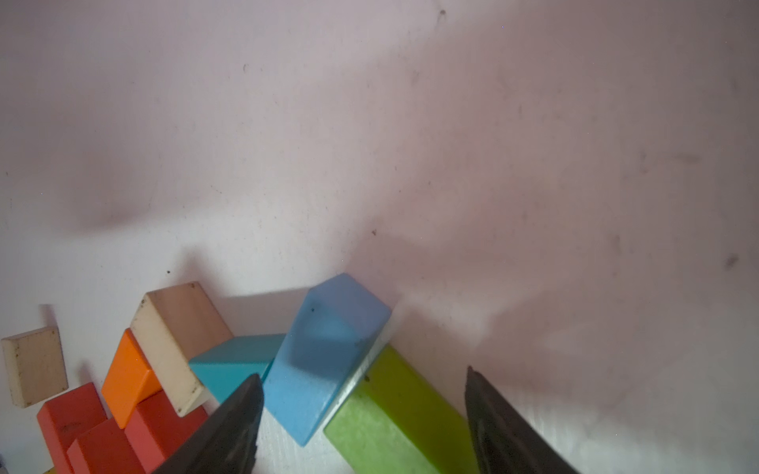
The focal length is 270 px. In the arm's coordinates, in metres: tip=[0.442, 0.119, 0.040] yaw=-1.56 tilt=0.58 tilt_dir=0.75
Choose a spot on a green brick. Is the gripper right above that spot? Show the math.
Green brick: at (396, 430)
Spot straight below the gripper: (378, 375)
Gap right in the picture: about 0.009 m
Gap up in the picture: about -0.014 m
Picture right, in the arm's axes = (cos(yaw), sin(yaw)) = (cos(-1.56), sin(-1.56)) = (0.011, -1.000)
Picture up, in the arm's axes = (-sin(yaw), cos(yaw)) = (1.000, 0.011)
Move = gap right * picture right + gap up * picture up = 0.009 * (0.011, -1.000) + (-0.014) * (1.000, 0.011) = (-0.014, -0.009) m
Target = tip + move = (0.442, 0.119) + (-0.014, -0.009) = (0.428, 0.110) m
Length of the move = sqrt((-0.014)^2 + (-0.009)^2) = 0.017 m
Lined up (within 0.02 m)? 0.017 < 0.02, so yes
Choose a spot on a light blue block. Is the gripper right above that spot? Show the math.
Light blue block: at (341, 320)
Spot straight below the gripper: (378, 375)
Gap right in the picture: about -0.012 m
Gap up in the picture: about 0.022 m
Picture right, in the arm's axes = (cos(yaw), sin(yaw)) = (cos(-1.56), sin(-1.56)) = (0.011, -1.000)
Picture up, in the arm's axes = (-sin(yaw), cos(yaw)) = (1.000, 0.011)
Move = gap right * picture right + gap up * picture up = -0.012 * (0.011, -1.000) + 0.022 * (1.000, 0.011) = (0.022, 0.012) m
Target = tip + move = (0.442, 0.119) + (0.022, 0.012) = (0.464, 0.131) m
Length of the move = sqrt(0.022^2 + 0.012^2) = 0.025 m
Lined up (within 0.02 m)? 0.025 >= 0.02, so no
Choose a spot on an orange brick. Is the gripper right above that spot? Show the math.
Orange brick: at (130, 384)
Spot straight below the gripper: (378, 375)
Gap right in the picture: about -0.156 m
Gap up in the picture: about -0.037 m
Picture right, in the arm's axes = (cos(yaw), sin(yaw)) = (cos(-1.56), sin(-1.56)) = (0.011, -1.000)
Picture up, in the arm's axes = (-sin(yaw), cos(yaw)) = (1.000, 0.011)
Move = gap right * picture right + gap up * picture up = -0.156 * (0.011, -1.000) + (-0.037) * (1.000, 0.011) = (-0.039, 0.156) m
Target = tip + move = (0.442, 0.119) + (-0.039, 0.156) = (0.403, 0.275) m
Length of the move = sqrt((-0.039)^2 + 0.156^2) = 0.161 m
Lined up (within 0.02 m)? 0.161 >= 0.02, so no
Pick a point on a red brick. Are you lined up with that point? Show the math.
Red brick: at (69, 413)
Spot straight below the gripper: (378, 375)
Gap right in the picture: about -0.277 m
Gap up in the picture: about -0.097 m
Picture right, in the arm's axes = (cos(yaw), sin(yaw)) = (cos(-1.56), sin(-1.56)) = (0.011, -1.000)
Picture up, in the arm's axes = (-sin(yaw), cos(yaw)) = (1.000, 0.011)
Move = gap right * picture right + gap up * picture up = -0.277 * (0.011, -1.000) + (-0.097) * (1.000, 0.011) = (-0.100, 0.276) m
Target = tip + move = (0.442, 0.119) + (-0.100, 0.276) = (0.342, 0.395) m
Length of the move = sqrt((-0.100)^2 + 0.276^2) = 0.294 m
Lined up (within 0.02 m)? 0.294 >= 0.02, so no
